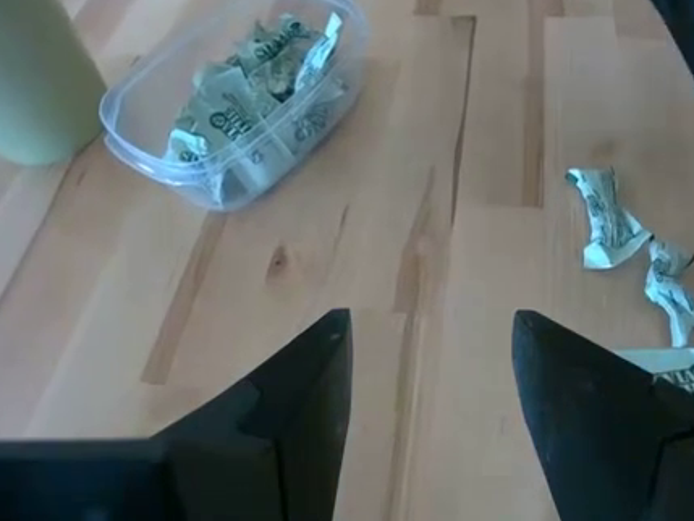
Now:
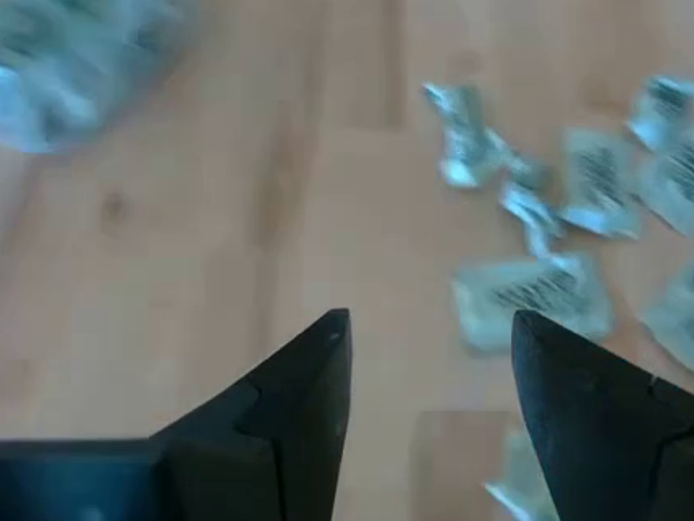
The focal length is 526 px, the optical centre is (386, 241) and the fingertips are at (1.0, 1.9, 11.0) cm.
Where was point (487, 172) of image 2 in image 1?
[626, 258]
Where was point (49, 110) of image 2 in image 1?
[231, 175]
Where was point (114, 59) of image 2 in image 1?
[287, 133]
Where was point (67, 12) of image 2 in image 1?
[255, 94]
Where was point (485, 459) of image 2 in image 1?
out of view
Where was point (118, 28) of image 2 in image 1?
[294, 107]
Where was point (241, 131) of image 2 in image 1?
[391, 202]
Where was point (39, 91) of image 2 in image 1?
[225, 160]
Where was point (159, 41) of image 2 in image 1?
[327, 119]
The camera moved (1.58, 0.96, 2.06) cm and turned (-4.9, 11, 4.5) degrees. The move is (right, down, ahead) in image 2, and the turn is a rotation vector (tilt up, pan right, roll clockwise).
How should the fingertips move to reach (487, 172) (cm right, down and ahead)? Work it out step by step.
Same point in image 1: (626, 258)
Lens distortion: small
With the camera's turn undone = (626, 258) rotated by (4.9, -11, -4.5) degrees = (512, 199)
Disparity in y = 199 − 172 = 27 px
Pixels from centre = 199 − 241 = -42 px
Depth = (focal length × move down − pixels from centre × move ahead) ÷ disparity = (526 × 0.96 − (-42) × 2.06) ÷ 27 = (504.96 − (-86.52)) ÷ 27 = 591.48 ÷ 27 = 21.9 cm
Right of the camera = (x − centre x) × depth ÷ focal length = (487 − 386) × 21.9 ÷ 526 = 4.2 cm
Down from the camera = (y − centre y) × depth ÷ focal length = (172 − 241) × 21.9 ÷ 526 = -2.9 cm
From the fingertips = (right, down, depth) − fingertips = (4.2, -2.9, 21.9) − (1.0, 1.9, 11.0) = (3.2, -4.8, 10.9) cm
Between the fingers? no
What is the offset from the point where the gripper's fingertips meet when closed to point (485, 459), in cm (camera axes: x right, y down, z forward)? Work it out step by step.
Same point in image 1: out of view, so can't triangulate
Depth by eye ≈ 18.0 cm
Right of the camera = (x − centre x) × depth ÷ focal length = (485 − 386) × 18.0 ÷ 526 = 3.4 cm
Down from the camera = (y − centre y) × depth ÷ focal length = (459 − 241) × 18.0 ÷ 526 = 7.5 cm
From the fingertips = (right, down, depth) − fingertips = (3.4, 7.5, 18.0) − (1.0, 1.9, 11.0) = (2.4, 5.6, 7.0) cm
Between the fingers? no
